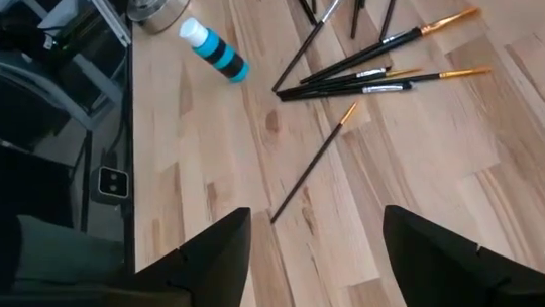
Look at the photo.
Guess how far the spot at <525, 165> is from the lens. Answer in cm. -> ~24.5 centimeters
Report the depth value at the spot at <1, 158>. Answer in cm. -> ~214.7 centimeters
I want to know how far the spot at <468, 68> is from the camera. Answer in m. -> ~0.293 meters
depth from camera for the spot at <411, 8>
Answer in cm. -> ~34.7 centimeters
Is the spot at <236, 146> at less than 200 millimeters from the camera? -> no
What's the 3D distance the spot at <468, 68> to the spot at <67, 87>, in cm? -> ~139.7 centimeters
